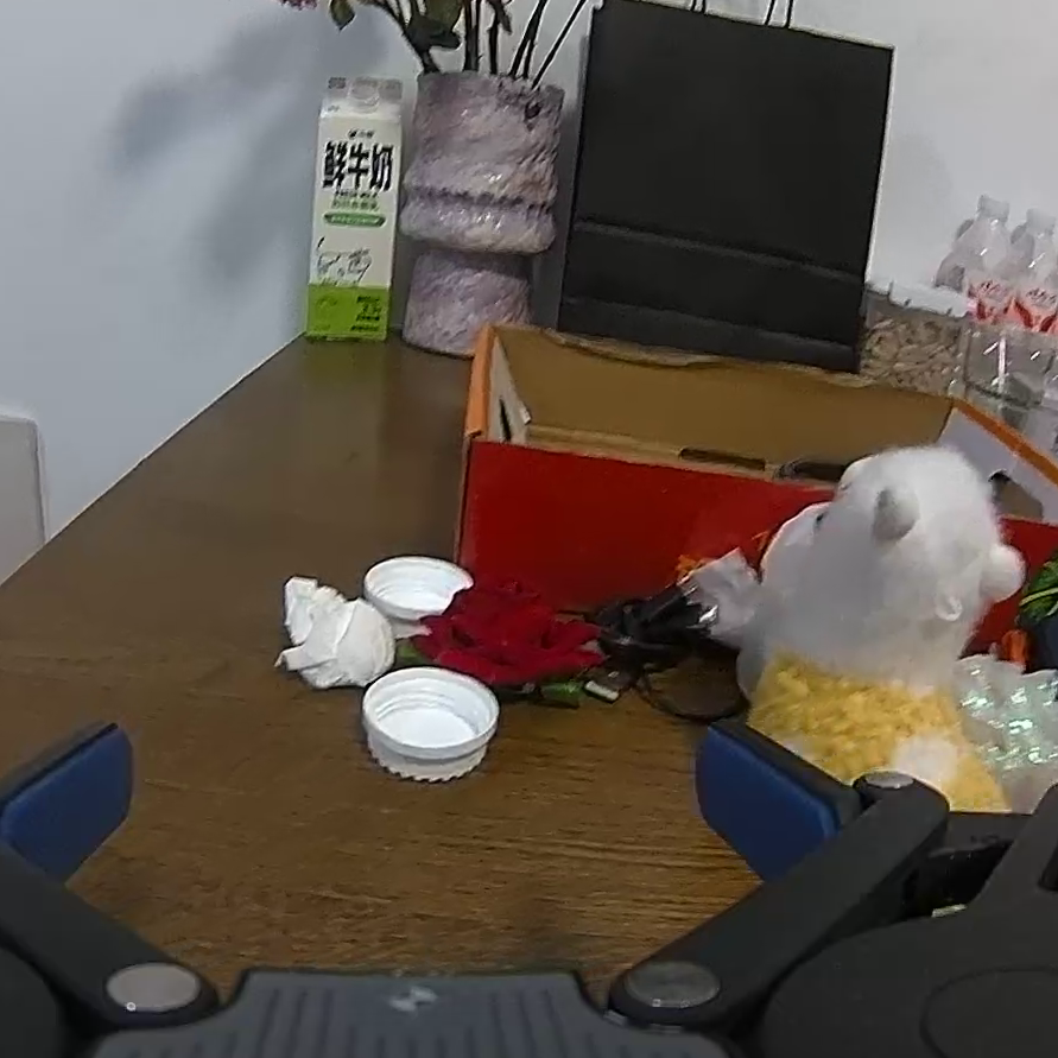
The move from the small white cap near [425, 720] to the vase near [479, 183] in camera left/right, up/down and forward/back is 5 centimetres to the right, 33 centimetres up and 42 centimetres forward.
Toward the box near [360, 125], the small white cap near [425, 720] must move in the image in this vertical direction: up.
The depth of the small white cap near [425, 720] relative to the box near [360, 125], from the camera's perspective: closer.
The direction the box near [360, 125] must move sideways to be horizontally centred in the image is right.
